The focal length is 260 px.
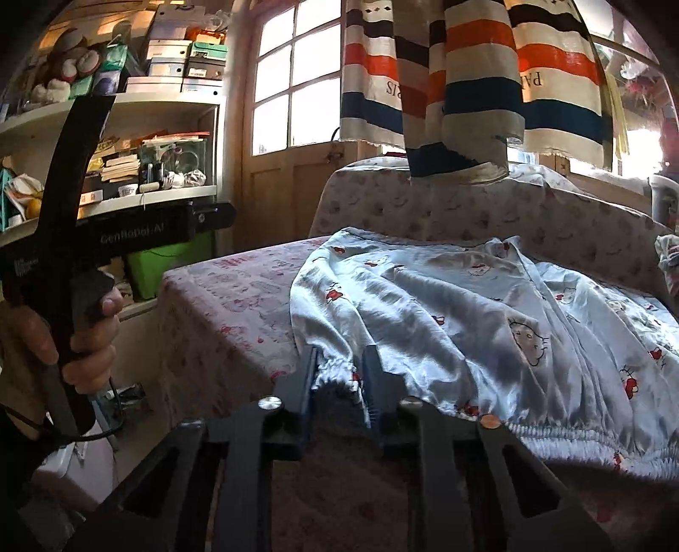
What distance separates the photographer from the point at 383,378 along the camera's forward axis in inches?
3.63

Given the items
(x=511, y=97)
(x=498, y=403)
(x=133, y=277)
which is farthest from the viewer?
(x=133, y=277)

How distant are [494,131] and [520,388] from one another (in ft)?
1.33

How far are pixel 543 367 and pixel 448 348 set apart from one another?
0.05m

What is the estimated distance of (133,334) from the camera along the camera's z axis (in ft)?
2.78

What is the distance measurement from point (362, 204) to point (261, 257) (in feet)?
1.19

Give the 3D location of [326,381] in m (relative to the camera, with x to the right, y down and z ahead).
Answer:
(-0.005, 0.036, 0.096)

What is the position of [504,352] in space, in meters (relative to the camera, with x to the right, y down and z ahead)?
(0.081, 0.033, 0.107)

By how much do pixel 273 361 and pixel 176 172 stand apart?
1216mm

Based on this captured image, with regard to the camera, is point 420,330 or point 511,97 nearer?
point 420,330

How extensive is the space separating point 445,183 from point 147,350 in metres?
1.25

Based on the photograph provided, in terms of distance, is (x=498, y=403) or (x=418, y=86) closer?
(x=498, y=403)

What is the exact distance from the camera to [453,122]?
36.5 centimetres

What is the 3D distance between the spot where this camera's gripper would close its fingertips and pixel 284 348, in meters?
0.04

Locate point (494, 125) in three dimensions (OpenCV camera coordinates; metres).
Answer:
(0.250, -0.260, 0.308)

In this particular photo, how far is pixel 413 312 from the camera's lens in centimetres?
15.1

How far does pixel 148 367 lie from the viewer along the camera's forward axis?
0.91m

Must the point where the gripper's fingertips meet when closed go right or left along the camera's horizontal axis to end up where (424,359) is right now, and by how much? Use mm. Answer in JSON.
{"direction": "right", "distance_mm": 42}

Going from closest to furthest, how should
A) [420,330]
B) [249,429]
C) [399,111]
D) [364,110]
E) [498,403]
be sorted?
[249,429] → [498,403] → [420,330] → [364,110] → [399,111]

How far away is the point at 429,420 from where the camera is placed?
6.7cm

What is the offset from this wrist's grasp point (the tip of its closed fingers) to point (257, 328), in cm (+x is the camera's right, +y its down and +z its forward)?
(-5.8, -0.7, 4.7)

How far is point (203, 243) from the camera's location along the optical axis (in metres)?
1.09

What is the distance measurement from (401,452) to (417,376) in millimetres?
53

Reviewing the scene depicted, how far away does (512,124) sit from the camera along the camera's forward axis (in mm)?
287

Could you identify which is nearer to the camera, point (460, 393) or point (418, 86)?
point (460, 393)

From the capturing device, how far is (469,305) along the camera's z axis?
0.15m

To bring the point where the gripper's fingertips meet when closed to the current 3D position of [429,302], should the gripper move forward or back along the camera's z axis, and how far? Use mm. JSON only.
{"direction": "forward", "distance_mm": 53}
